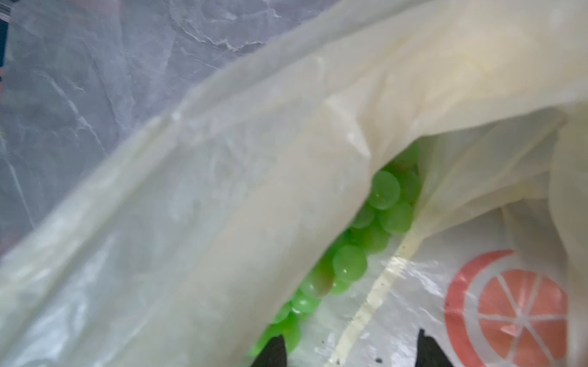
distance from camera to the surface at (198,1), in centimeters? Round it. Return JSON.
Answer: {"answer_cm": 29}
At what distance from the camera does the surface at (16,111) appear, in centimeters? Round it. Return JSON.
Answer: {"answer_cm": 44}
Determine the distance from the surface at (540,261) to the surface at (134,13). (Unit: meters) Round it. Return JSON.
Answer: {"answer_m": 0.41}
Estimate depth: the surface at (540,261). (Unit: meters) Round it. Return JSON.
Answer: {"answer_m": 0.12}
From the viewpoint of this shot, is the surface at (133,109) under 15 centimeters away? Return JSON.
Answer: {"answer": false}
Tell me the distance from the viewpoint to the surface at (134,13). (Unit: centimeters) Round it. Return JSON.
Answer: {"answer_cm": 34}
